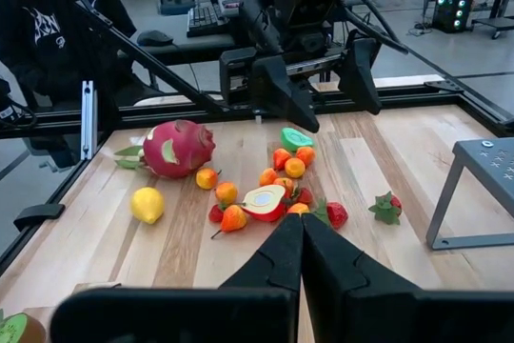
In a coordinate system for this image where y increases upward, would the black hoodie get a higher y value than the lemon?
yes
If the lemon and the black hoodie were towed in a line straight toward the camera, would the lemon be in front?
yes
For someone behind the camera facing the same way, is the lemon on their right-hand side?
no
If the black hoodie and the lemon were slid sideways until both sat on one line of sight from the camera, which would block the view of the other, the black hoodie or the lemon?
the lemon
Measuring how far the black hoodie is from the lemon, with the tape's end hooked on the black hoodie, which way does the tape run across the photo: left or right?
right
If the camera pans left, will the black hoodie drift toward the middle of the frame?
yes
